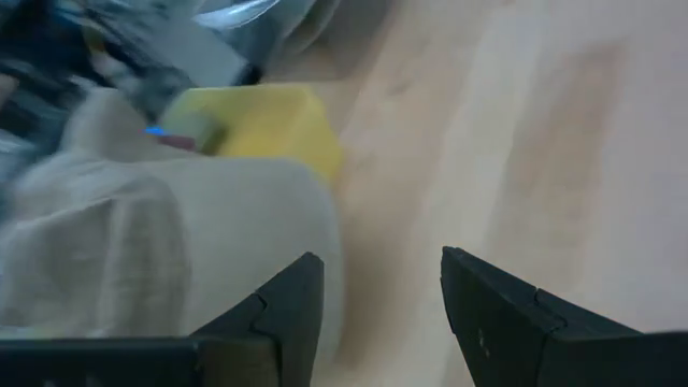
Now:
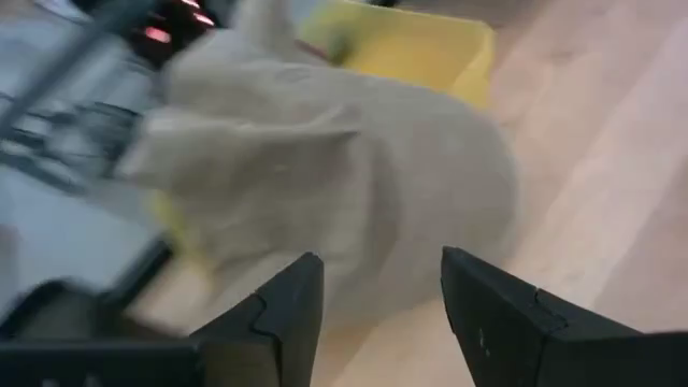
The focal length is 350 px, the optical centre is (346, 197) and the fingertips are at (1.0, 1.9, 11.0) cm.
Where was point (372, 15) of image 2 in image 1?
[234, 97]
